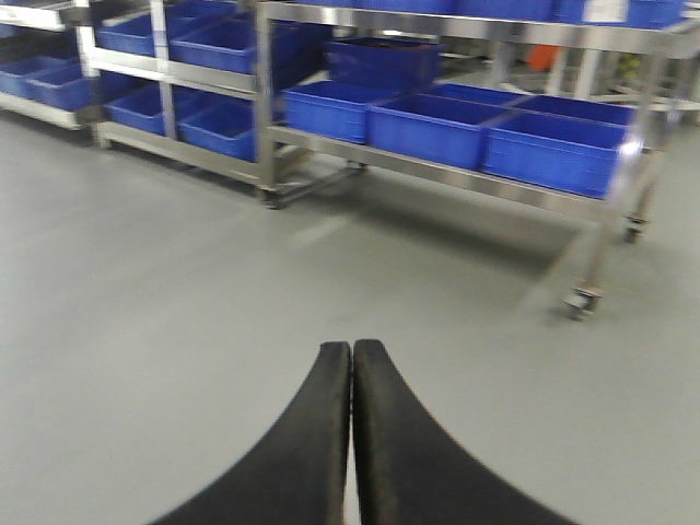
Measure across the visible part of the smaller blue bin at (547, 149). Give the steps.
True size ≈ 40.8 cm
Edge pixels: (488, 138), (615, 163)
Apparent size = √((615 − 488)² + (163 − 138)²) = 129 px
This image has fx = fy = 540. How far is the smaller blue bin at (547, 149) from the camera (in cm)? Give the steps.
Distance from the camera = focal length × true size / apparent size = 540 × 40.8 / 129 = 170.8 cm
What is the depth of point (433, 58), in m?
2.528
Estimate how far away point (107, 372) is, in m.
1.516
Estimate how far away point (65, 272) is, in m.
1.979
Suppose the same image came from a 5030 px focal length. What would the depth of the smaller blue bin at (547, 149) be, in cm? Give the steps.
Distance from the camera = focal length × true size / apparent size = 5030 × 40.8 / 129 = 1590.9 cm
